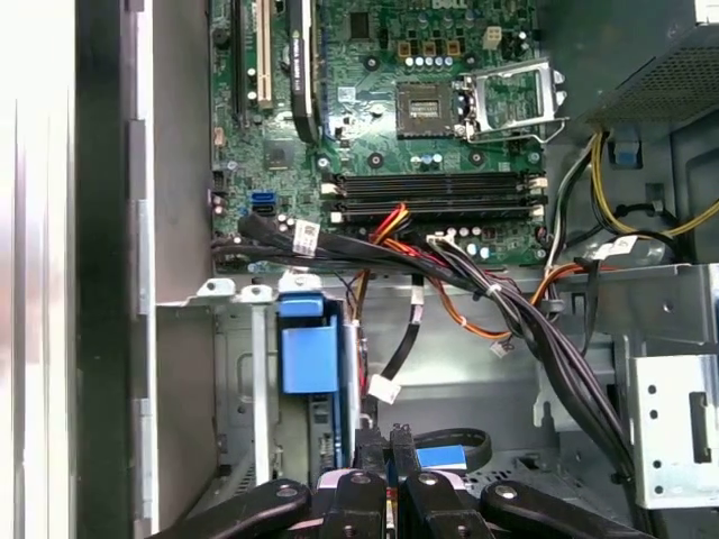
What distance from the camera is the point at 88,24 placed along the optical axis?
0.553 feet

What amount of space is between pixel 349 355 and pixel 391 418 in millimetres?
160

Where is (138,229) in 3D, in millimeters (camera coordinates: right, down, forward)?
(-84, -17, 171)

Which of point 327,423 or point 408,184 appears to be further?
point 408,184

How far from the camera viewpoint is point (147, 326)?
17.0 centimetres

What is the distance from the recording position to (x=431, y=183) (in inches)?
12.66

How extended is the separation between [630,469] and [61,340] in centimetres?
37.3

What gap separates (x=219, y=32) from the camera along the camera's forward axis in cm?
32.2

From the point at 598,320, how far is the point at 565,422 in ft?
0.224

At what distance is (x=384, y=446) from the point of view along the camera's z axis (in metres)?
0.145

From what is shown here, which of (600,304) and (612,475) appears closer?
(612,475)

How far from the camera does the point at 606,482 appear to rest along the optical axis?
0.267 metres

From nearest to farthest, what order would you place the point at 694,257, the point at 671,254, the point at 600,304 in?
the point at 600,304 < the point at 671,254 < the point at 694,257

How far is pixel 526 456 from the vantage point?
1.090ft

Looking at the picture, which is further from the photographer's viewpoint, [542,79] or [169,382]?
[542,79]

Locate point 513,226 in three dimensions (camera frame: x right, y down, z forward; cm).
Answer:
(11.5, -3.5, 32.8)

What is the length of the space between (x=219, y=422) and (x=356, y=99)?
10.19 inches

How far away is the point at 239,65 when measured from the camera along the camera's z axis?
32.1cm

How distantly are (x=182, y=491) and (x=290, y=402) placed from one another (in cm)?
10.9

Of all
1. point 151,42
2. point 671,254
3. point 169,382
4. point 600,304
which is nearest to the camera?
point 151,42

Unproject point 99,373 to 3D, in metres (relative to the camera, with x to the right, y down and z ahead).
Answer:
(-0.094, 0.036, 0.161)

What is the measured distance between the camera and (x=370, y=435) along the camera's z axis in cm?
15.3

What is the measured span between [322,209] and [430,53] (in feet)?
0.468
